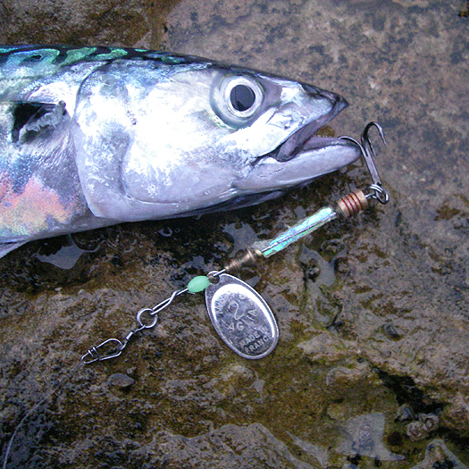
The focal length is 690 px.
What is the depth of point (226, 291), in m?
0.17
